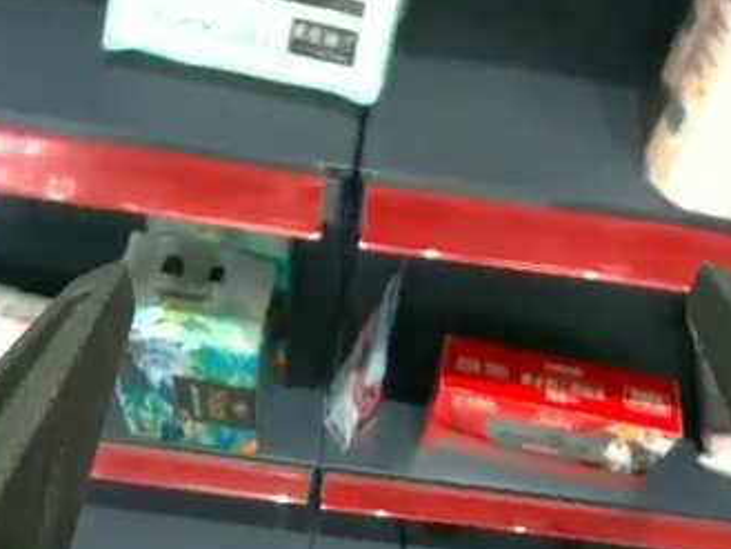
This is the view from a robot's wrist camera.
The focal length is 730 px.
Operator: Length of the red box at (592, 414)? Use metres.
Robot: 0.238 metres
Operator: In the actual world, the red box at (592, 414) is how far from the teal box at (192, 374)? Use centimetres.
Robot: 37.5 centimetres
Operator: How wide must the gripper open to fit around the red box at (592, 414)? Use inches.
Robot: 3.9 inches
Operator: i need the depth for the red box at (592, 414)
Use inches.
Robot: 27.4 inches
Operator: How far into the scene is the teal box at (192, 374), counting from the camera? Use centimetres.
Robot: 62.6 centimetres
